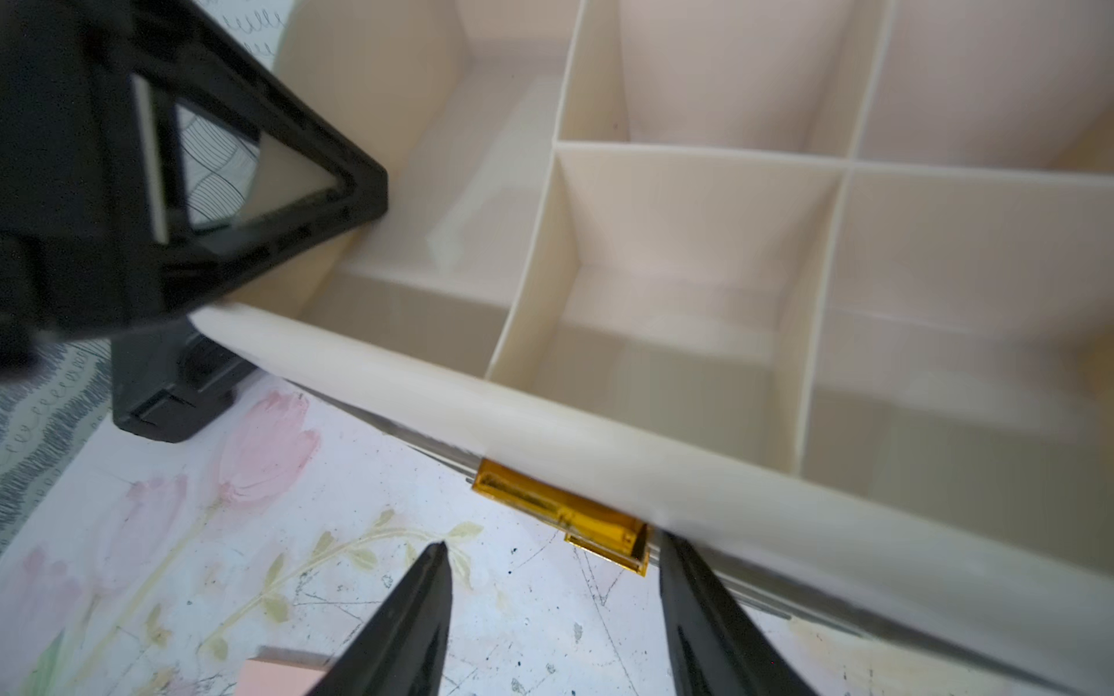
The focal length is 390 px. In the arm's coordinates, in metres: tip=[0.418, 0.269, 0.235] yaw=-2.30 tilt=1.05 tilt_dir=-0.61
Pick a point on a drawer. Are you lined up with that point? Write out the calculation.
Drawer: pixel (818, 160)
Going straight down, the gripper lands at: (613, 593)
Error right in the picture: about 0.059 m
Error up in the picture: about 0.054 m
Picture right, in the arm's axes = (cos(yaw), sin(yaw)) = (cos(-2.30), sin(-2.30)) = (-0.666, -0.746)
Picture up, in the arm's axes = (-sin(yaw), cos(yaw)) = (0.746, -0.666)
Move = error right * picture right + error up * picture up = 0.059 * (-0.666, -0.746) + 0.054 * (0.746, -0.666) = (0.001, -0.080) m
Target = tip + move = (0.418, 0.269) + (0.001, -0.080) = (0.419, 0.189) m
Distance to move = sqrt(0.001^2 + (-0.080)^2) = 0.080 m
Lined up (within 0.02 m)? 0.080 >= 0.02, so no
